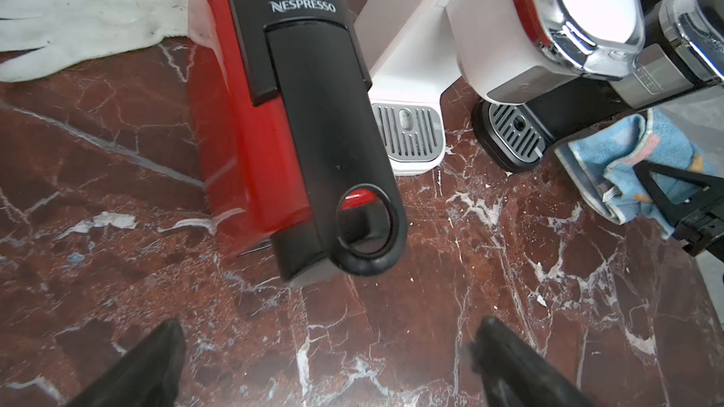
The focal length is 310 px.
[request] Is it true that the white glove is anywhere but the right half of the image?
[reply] yes
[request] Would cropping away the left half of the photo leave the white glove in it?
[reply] no
